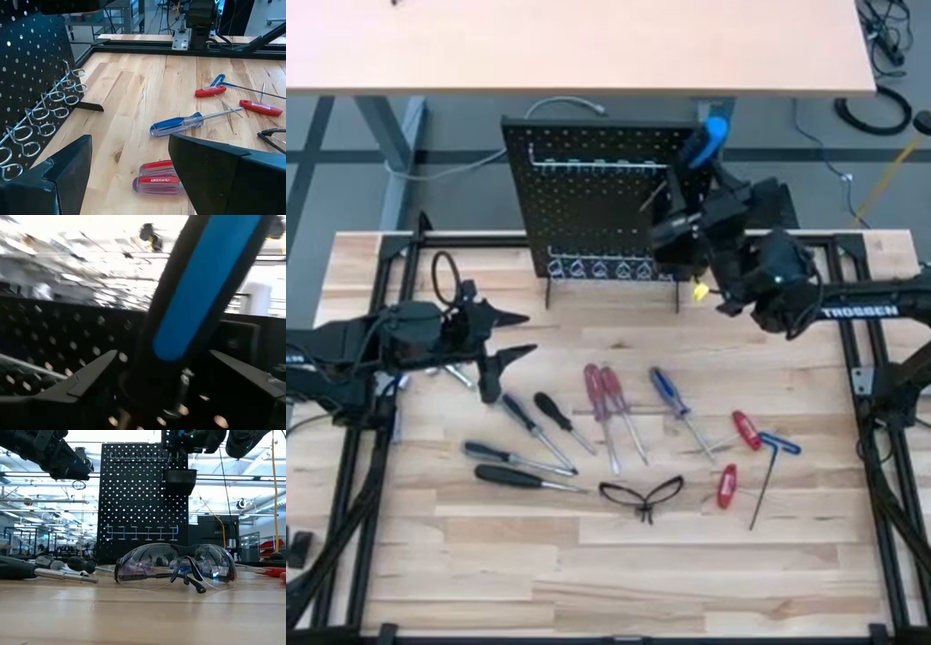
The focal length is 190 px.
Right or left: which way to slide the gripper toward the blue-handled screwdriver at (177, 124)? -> right
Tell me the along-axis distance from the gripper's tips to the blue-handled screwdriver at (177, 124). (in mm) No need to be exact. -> 250
